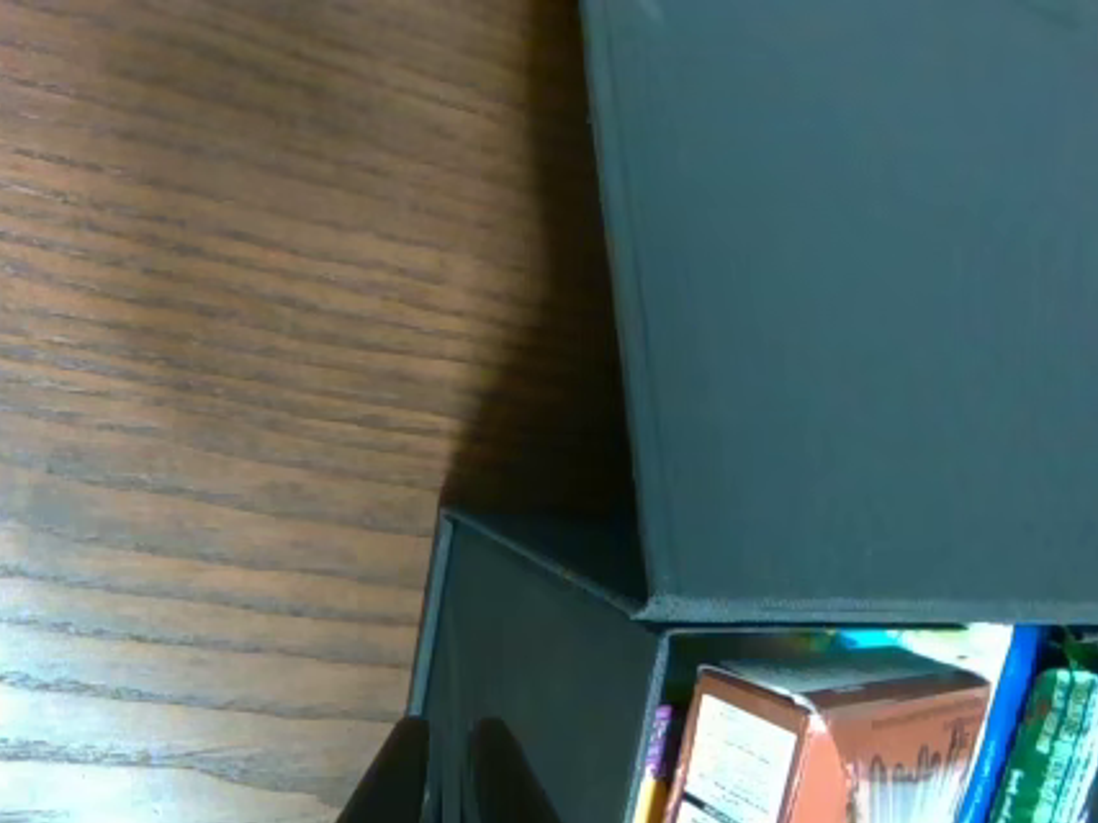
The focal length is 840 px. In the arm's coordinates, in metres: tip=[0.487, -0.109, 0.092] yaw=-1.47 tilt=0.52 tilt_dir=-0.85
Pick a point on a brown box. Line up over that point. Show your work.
Brown box: pixel (831, 734)
Spot straight below the gripper: (250, 546)
Error right in the image ≈ 0.079 m
Error up in the image ≈ -0.018 m
Image right, in the arm's axes = (cos(yaw), sin(yaw)) = (cos(-1.47), sin(-1.47)) = (0.101, -0.995)
Image up, in the arm's axes = (-sin(yaw), cos(yaw)) = (0.995, 0.101)
Move = error right × image right + error up × image up = 0.079 × (0.101, -0.995) + (-0.018) × (0.995, 0.101) = (-0.010, -0.080) m
Target = tip + move = (0.487, -0.109) + (-0.010, -0.080) = (0.477, -0.189) m
Length of the move = √((-0.010)² + (-0.080)²) = 0.081 m
Already lined up (within 0.02 m)? 0.081 ≥ 0.02, so no
